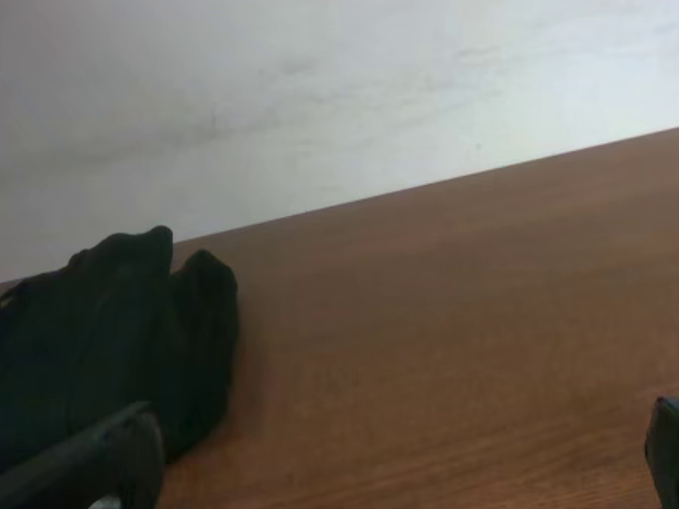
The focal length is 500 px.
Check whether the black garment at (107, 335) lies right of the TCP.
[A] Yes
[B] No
[B] No
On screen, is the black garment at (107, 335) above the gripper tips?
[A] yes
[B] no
[A] yes
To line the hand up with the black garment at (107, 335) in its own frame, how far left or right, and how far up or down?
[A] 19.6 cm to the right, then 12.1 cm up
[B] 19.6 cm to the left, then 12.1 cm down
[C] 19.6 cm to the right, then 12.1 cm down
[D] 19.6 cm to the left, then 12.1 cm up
[B] 19.6 cm to the left, then 12.1 cm down
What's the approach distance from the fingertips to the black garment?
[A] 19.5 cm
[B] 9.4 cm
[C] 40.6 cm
[A] 19.5 cm
